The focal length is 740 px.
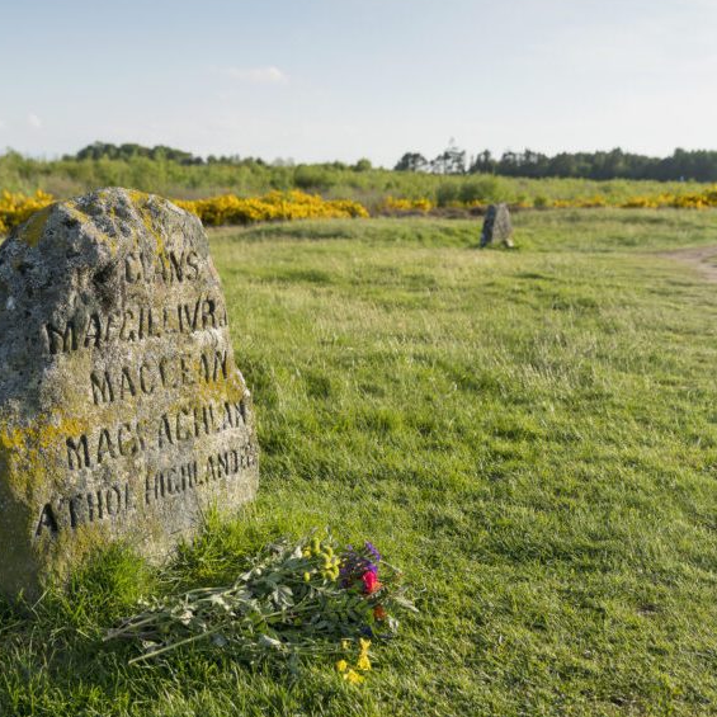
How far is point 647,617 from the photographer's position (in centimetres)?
407

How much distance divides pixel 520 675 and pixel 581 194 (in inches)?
1821

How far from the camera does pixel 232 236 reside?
23813 millimetres

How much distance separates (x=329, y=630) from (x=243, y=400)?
155 cm

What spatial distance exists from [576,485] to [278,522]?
2.36m

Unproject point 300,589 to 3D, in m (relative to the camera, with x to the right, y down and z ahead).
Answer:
(-0.30, 1.19, 3.82)

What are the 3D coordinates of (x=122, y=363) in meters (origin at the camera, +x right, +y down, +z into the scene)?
(-1.26, 0.03, 3.90)

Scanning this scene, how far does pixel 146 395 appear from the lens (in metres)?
4.04

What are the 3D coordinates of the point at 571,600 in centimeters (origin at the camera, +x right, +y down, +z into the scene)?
(119, 135, 419)

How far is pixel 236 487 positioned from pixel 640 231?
81.9 ft

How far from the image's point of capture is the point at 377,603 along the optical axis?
3.83m

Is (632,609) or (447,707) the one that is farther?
(632,609)

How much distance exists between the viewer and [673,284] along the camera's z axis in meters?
15.0

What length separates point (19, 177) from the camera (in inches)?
1286

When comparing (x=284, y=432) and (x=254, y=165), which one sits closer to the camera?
(x=284, y=432)

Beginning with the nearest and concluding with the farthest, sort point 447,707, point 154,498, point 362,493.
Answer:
point 447,707 < point 154,498 < point 362,493

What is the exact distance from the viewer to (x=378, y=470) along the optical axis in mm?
5704

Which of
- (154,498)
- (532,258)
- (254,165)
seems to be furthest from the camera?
(254,165)

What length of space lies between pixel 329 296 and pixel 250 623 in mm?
8816

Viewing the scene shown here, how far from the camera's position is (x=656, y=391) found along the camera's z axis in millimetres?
7645

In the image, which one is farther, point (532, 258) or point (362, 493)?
point (532, 258)

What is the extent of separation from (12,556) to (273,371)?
3.81 m

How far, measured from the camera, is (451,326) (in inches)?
387
